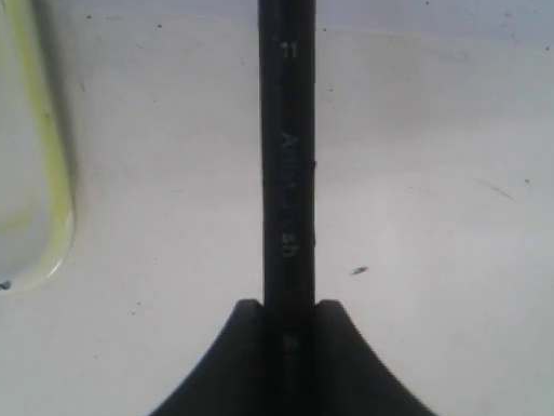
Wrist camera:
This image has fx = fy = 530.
Seen from the camera, of the point at x=411, y=322 and the point at x=338, y=42 the further one is the point at x=411, y=322.
The distance between the lens and the point at x=427, y=196 is 16.7 centimetres.
From the lens, the point at x=17, y=314 is about 20.1 centimetres away.
The distance from the camera to the point at x=323, y=109 is 16.2 centimetres.
Measured from the camera, the point at x=450, y=58 is 15.3 centimetres away.
The photo places the point at x=504, y=212 at a depth of 16.6 centimetres.
